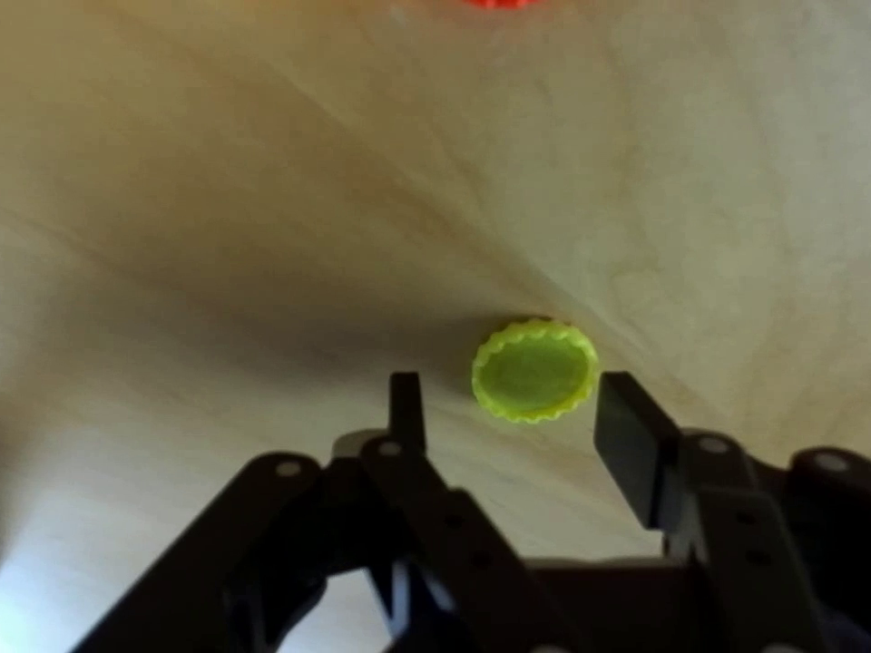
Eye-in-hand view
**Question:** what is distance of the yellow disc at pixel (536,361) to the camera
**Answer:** ~0.166 m

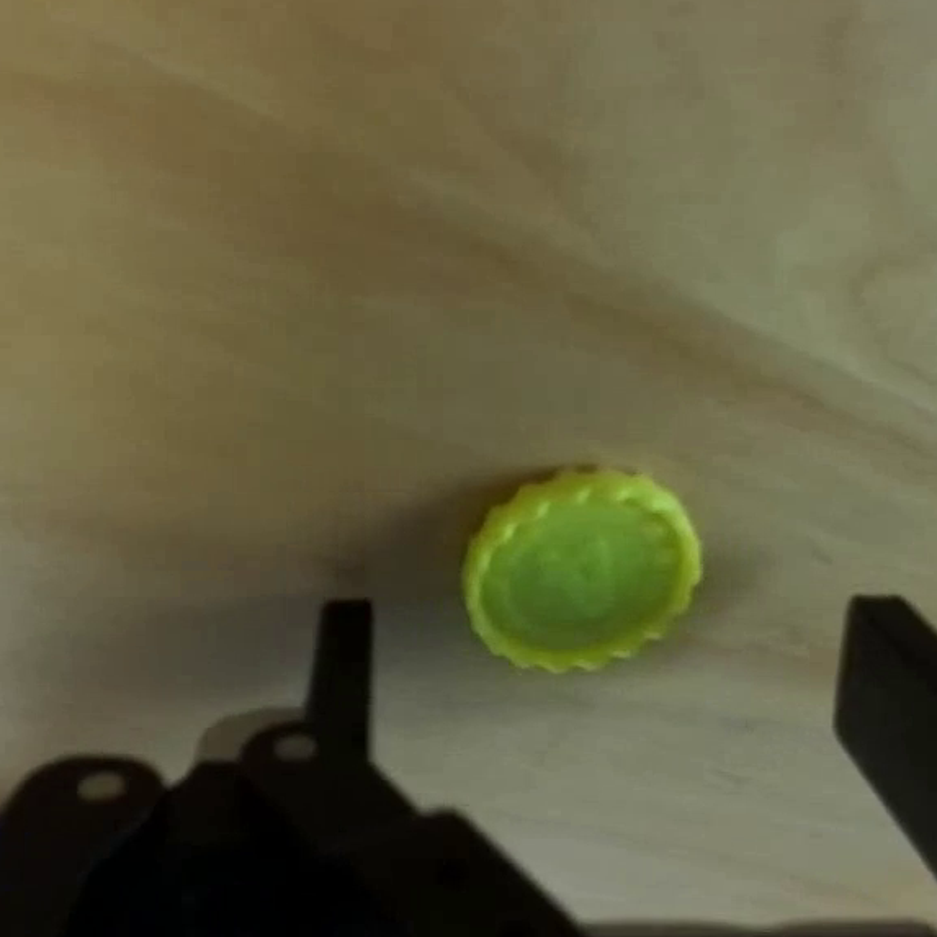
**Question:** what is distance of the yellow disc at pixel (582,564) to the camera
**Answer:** ~0.159 m

